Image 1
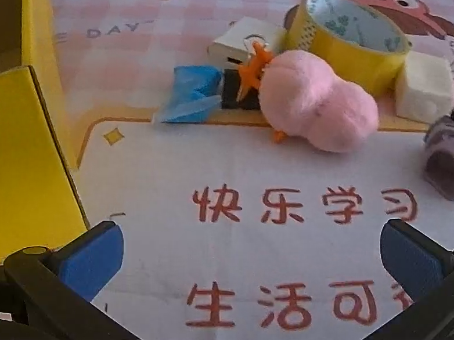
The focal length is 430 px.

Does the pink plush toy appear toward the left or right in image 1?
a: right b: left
a
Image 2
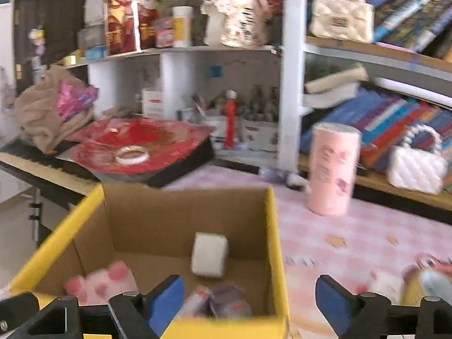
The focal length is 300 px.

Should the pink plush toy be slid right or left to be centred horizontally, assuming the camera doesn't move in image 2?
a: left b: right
b
